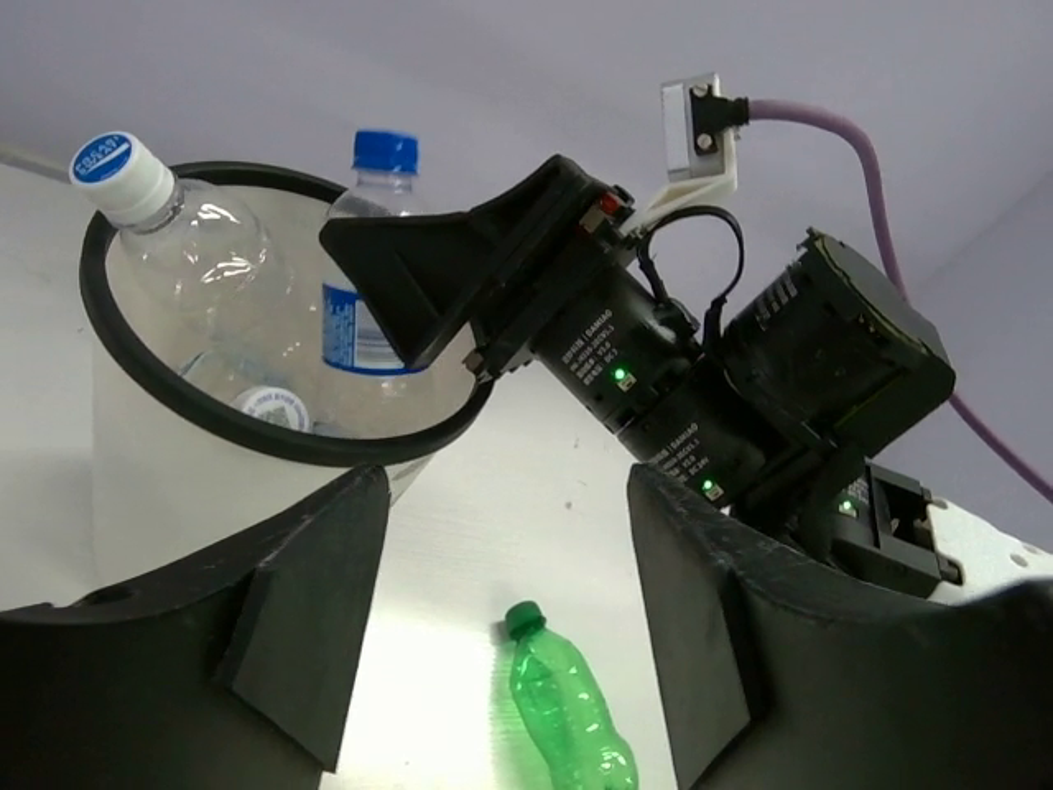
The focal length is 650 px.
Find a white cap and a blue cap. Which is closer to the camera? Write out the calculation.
White cap: at (115, 168), depth ~ 24.9 cm
Blue cap: at (389, 152), depth ~ 29.1 cm
Compare the depths: 24.9 < 29.1
Closer to the camera: white cap
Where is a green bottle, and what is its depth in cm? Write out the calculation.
Location: (556, 695)
Endpoints: (524, 719), (598, 686)
Size in pixels = sqrt((598 - 524)**2 + (719 - 686)**2) = 81 px
Physical size ~ 5.9 cm
Depth = focal length * physical size / size in pixels = 650 * 5.9 / 81 = 47.3 cm
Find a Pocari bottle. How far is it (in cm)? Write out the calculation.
Location: (203, 255)
Endpoints: (155, 307), (274, 245)
Size in pixels = sqrt((274 - 155)**2 + (307 - 245)**2) = 134 px
Physical size ~ 6.1 cm
Depth = focal length * physical size / size in pixels = 650 * 6.1 / 134 = 29.6 cm
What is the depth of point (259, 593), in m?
0.080
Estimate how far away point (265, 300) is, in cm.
31.7
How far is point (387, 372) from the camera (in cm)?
32.4
